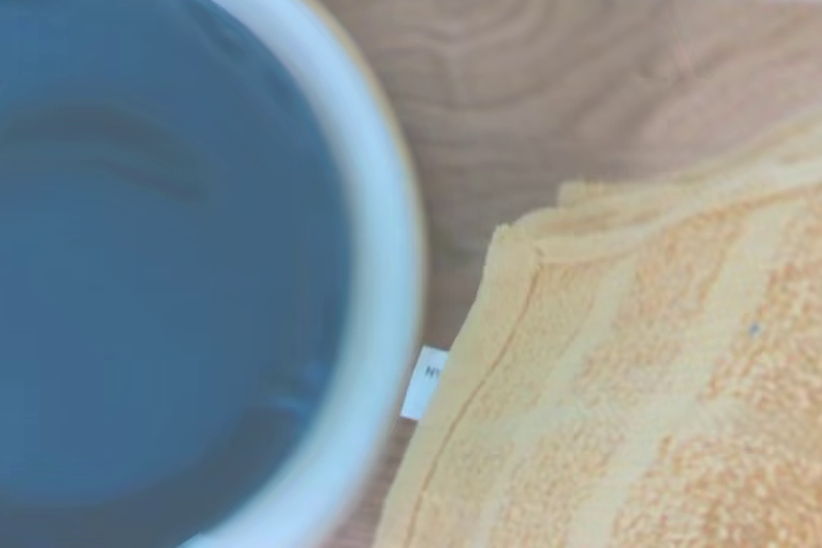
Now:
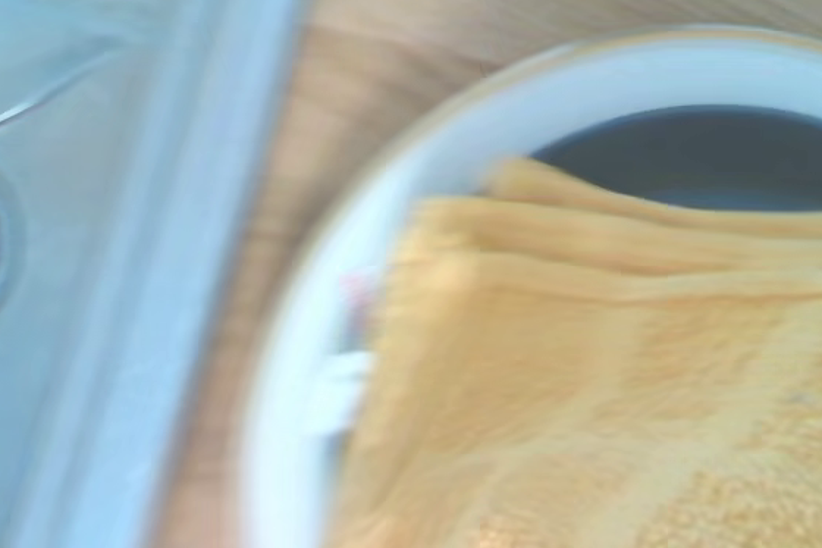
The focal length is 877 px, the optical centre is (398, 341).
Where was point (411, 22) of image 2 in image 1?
out of view
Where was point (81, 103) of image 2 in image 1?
out of view
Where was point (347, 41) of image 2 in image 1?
out of view
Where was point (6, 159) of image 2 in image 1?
out of view
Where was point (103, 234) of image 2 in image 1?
out of view
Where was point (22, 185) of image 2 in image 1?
out of view
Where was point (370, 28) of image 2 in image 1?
out of view
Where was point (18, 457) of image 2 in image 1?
out of view
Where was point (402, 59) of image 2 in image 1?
out of view
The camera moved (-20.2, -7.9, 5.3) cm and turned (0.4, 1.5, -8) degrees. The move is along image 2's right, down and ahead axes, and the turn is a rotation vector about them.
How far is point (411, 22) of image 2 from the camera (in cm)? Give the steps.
Match in image 1: out of view, so can't triangulate
Depth by eye: about 26.0 cm
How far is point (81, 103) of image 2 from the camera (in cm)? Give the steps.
Match in image 1: out of view, so can't triangulate
Depth by eye: about 25.1 cm
